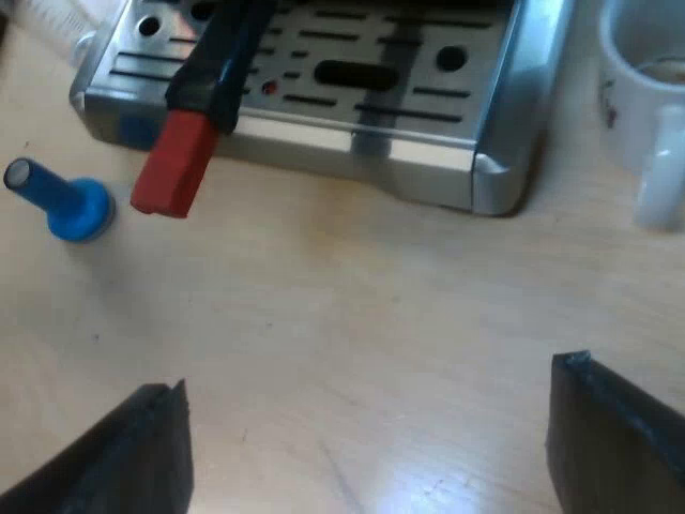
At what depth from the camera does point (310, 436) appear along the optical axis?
1.285ft

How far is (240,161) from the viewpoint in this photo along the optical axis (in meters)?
0.47

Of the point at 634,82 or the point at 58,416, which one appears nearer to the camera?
the point at 634,82

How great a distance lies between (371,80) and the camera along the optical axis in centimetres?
39.9

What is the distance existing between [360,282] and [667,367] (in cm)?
18.1

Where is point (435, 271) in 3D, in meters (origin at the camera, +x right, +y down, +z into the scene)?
(0.051, 0.001, 0.405)

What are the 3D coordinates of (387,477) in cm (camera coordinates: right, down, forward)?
(2.0, 11.8, 37.1)

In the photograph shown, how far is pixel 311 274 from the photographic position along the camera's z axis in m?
0.43

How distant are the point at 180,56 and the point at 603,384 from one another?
41.7 centimetres

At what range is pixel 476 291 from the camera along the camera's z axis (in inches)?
15.46

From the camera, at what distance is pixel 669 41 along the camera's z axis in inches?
14.69

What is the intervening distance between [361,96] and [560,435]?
0.32 metres

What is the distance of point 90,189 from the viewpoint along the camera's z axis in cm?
48.9

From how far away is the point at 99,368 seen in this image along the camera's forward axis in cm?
44.9

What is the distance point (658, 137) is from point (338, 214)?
0.20m

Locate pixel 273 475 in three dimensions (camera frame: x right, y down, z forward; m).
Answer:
(-0.047, 0.123, 0.390)

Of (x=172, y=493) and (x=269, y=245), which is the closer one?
(x=172, y=493)

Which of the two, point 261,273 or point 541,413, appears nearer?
point 541,413

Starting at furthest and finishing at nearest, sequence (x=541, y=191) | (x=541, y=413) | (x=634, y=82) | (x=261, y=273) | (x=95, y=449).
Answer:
(x=261, y=273) > (x=541, y=191) > (x=541, y=413) > (x=634, y=82) > (x=95, y=449)

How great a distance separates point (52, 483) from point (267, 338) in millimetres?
349

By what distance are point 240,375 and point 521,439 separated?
176mm

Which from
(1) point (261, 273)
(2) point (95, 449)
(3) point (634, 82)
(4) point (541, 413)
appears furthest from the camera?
(1) point (261, 273)

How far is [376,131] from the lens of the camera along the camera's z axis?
0.38 metres
